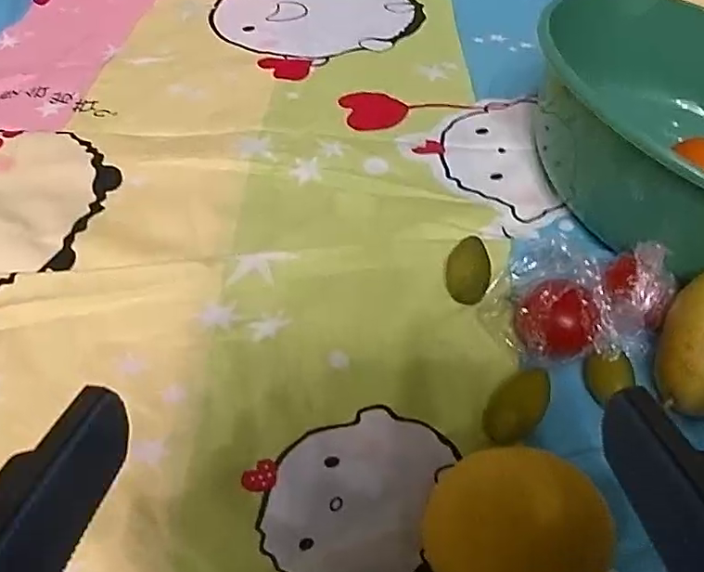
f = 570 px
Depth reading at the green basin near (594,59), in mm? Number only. 313
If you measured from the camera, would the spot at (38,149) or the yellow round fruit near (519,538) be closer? yellow round fruit near (519,538)
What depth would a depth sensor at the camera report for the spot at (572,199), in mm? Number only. 261
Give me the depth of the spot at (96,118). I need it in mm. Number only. 310
